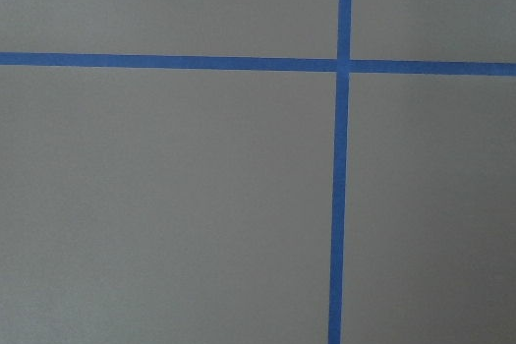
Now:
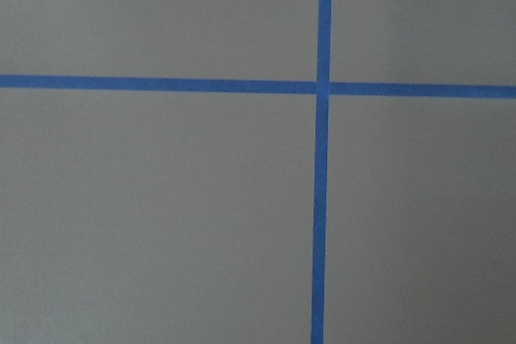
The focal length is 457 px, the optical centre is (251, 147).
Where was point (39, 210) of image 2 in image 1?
[66, 185]
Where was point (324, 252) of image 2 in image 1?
[344, 228]
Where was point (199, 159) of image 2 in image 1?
[220, 136]
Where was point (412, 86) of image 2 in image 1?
[432, 64]
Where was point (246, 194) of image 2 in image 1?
[266, 170]
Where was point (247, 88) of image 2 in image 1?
[267, 66]
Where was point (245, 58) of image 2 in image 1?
[266, 36]
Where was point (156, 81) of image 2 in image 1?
[179, 59]
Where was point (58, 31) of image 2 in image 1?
[85, 11]
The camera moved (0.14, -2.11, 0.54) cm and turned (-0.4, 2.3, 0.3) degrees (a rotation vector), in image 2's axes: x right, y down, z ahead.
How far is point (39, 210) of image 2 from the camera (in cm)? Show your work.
Same point in image 1: (66, 185)
Lens distortion: small
Without the rotation = (66, 185) rotated by (0.4, -2.3, -0.3) degrees = (45, 183)
Parallax in y = 183 - 210 = -27 px
Pixels from centre = 183 - 147 = 36 px
Depth = (focal length * move down - pixels from centre * move ahead) / parallax = (457 * (-2.11) - 36 * 0.54) / (-27) = (-964.27 - 19.44) / (-27) = -983.71 / (-27) = 36.4 cm
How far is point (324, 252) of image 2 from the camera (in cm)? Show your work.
Same point in image 1: (344, 228)
Lens distortion: small
Without the rotation = (344, 228) rotated by (0.4, -2.3, -0.3) degrees = (325, 224)
Parallax in y = 224 - 252 = -28 px
Pixels from centre = 224 - 147 = 77 px
Depth = (focal length * move down - pixels from centre * move ahead) / parallax = (457 * (-2.11) - 77 * 0.54) / (-28) = (-964.27 - 41.58) / (-28) = -1005.85 / (-28) = 35.9 cm
